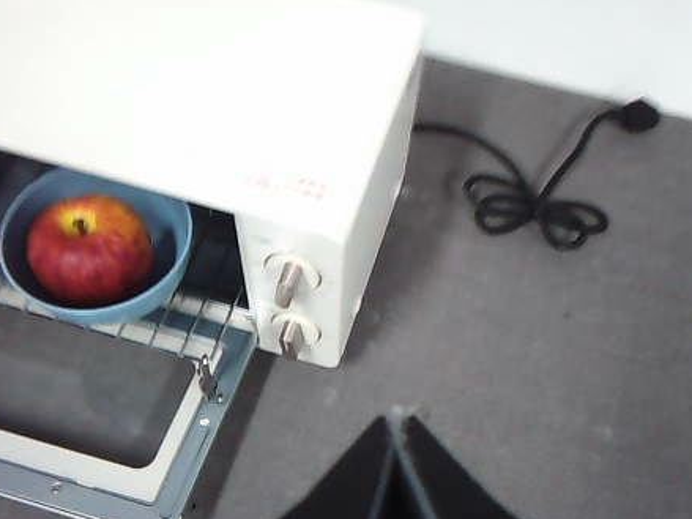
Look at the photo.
the surface at column 424, row 338 vs the surface at column 35, row 98 nearer camera: The surface at column 35, row 98
the surface at column 178, row 251 camera depth: 49.5 cm
lens-to-surface at column 658, row 507 distance: 53.0 cm
